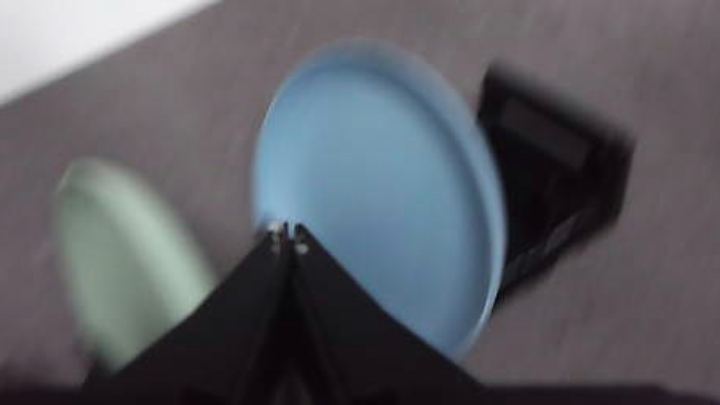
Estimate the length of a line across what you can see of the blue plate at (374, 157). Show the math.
Actual size ≈ 17.9 cm
Opposite edges: (275, 97), (504, 257)
Size in pixels = √((504 − 275)² + (257 − 97)²) = 279 px
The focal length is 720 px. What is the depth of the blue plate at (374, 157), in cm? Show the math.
Distance = focal length × actual size ÷ size in pixels = 720 × 17.9 ÷ 279 = 46.2 cm
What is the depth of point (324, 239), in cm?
48.7
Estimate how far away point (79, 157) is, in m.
0.661
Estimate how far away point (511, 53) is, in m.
0.673
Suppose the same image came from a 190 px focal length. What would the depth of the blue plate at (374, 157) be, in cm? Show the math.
Distance = focal length × actual size ÷ size in pixels = 190 × 17.9 ÷ 279 = 12.2 cm
